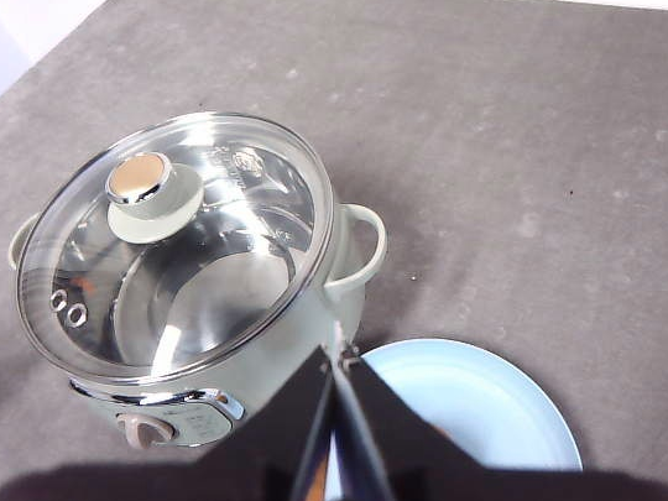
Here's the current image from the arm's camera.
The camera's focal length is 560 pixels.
Checking the plate at <512, 413> against the spot at pixel <395, 432>, the farther from the camera turns out to be the plate at <512, 413>.
Looking through the camera, the spot at pixel <470, 147> is about 57.6 cm away.
Along the camera's viewing axis, the spot at pixel <469, 184> is 54.8 cm out.
The actual distance between the spot at pixel <395, 432> and the plate at <512, 413> is close to 35.6 cm.
Between the spot at pixel <144, 205> and the spot at pixel <384, 100>, the one closer to the camera is the spot at pixel <144, 205>.
As for the spot at pixel <125, 126> and the spot at pixel <621, 415>, the farther away is the spot at pixel <125, 126>.
